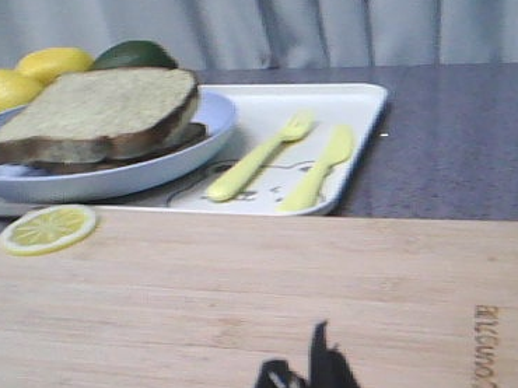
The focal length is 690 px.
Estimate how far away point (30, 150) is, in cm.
48.9
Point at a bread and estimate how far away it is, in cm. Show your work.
Position in the image: (115, 114)
Edge pixels: (4, 124), (195, 108)
Apparent size = √((195 − 4)² + (124 − 108)²) = 192 px
Physical size ≈ 14.5 cm
Depth = focal length × physical size / apparent size = 690 × 14.5 / 192 = 52.1 cm
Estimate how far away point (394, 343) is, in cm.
30.6
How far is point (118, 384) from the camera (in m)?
0.303
